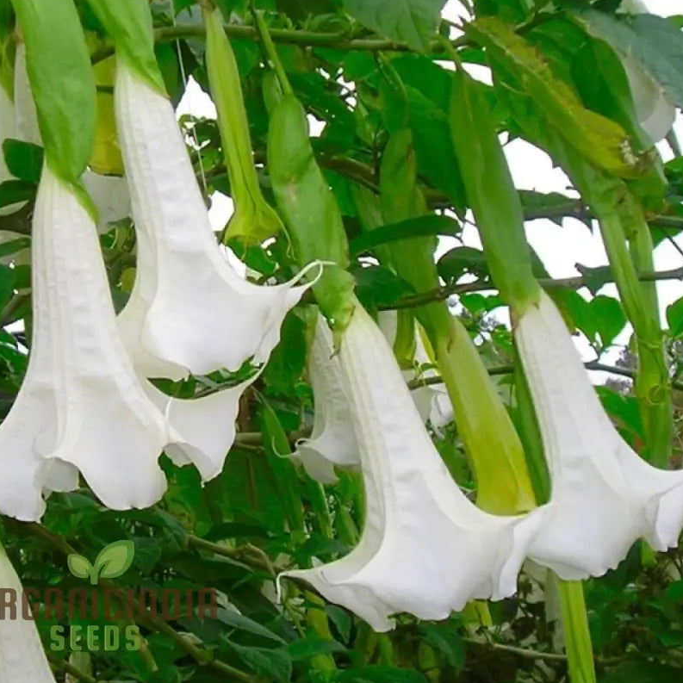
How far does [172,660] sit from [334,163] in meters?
0.45

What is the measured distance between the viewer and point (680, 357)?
1.20 meters

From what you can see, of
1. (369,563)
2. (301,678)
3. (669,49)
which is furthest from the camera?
(301,678)

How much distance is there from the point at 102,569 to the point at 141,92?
0.44 m

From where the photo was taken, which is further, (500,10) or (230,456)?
(230,456)

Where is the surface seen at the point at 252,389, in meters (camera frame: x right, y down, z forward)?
(-0.08, 0.04, 0.94)

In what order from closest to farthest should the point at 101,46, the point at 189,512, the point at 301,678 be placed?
the point at 101,46 → the point at 301,678 → the point at 189,512

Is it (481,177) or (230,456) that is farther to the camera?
(230,456)

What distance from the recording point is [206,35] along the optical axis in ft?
1.72

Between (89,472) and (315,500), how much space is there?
1.97 ft

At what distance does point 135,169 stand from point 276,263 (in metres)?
0.40

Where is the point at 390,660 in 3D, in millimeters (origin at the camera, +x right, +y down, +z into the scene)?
(47, 303, 986)

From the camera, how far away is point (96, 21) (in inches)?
24.8

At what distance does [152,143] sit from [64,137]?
0.12ft

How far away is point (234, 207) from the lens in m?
0.50

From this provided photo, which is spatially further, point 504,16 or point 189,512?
point 189,512

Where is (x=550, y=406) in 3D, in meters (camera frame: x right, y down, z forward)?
(0.10, 0.03, 0.49)

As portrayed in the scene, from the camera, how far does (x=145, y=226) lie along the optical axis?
438 mm

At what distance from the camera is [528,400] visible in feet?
1.65

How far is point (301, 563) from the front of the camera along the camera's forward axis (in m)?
0.81

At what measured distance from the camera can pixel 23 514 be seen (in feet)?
1.30

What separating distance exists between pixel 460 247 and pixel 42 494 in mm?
377

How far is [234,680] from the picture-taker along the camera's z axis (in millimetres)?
915
